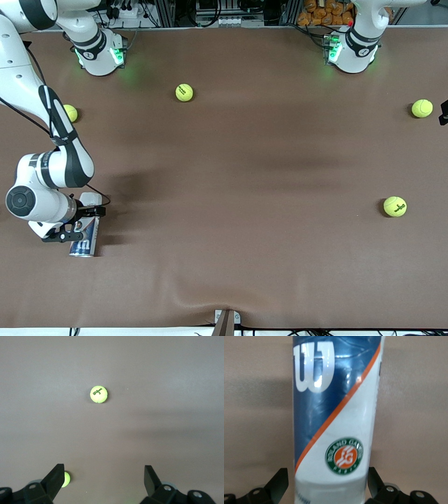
depth offset pixel (401, 409) relative to pixel (347, 372): 2.8 inches.
depth offset pixel (430, 373) relative to the tennis can at (336, 423): 2.1 inches.
the tennis can at (336, 423) / pixel (271, 359) distance: 4.4 inches.
pixel (287, 421) depth: 6.3 inches.
